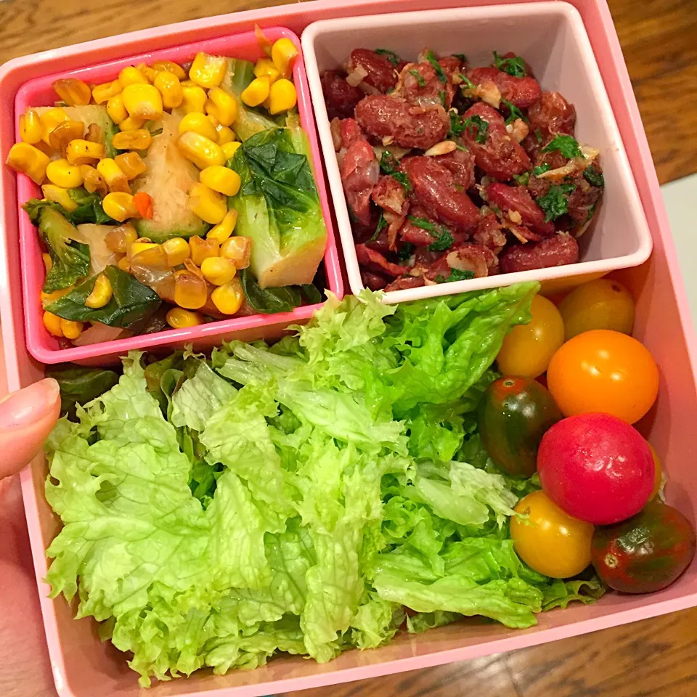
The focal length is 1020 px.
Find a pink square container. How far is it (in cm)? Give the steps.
Pixel: (165, 337)
Edge pixels: (96, 361), (235, 35)
Apparent span = sqrt((235 - 96)^2 + (361 - 35)^2) = 354 px
Physical span ≈ 9.0 cm
Depth = focal length * physical span / apparent span = 1020 * 9.0 / 354 = 25.9 cm
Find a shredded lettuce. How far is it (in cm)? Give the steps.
Pixel: (298, 493)
Edge pixels: (50, 549), (481, 449)
Apparent span = sqrt((481 - 50)^2 + (549 - 449)^2) = 442 px
Physical span ≈ 11.1 cm
Depth = focal length * physical span / apparent span = 1020 * 11.1 / 442 = 25.6 cm
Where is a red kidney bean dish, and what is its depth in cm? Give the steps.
Pixel: (457, 168)
Edge pixels: (328, 114), (589, 223)
Apparent span = sqrt((589 - 328)^2 + (223 - 114)^2) = 283 px
Physical span ≈ 7.5 cm
Depth = focal length * physical span / apparent span = 1020 * 7.5 / 283 = 27.0 cm
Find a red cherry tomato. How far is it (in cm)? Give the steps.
Pixel: (595, 468)
Edge pixels: (543, 439), (649, 496)
Apparent span = sqrt((649 - 543)^2 + (496 - 439)^2) = 120 px
Physical span ≈ 2.9 cm
Depth = focal length * physical span / apparent span = 1020 * 2.9 / 120 = 24.6 cm
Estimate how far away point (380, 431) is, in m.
0.25
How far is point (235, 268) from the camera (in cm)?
25.1
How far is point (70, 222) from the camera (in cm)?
26.0
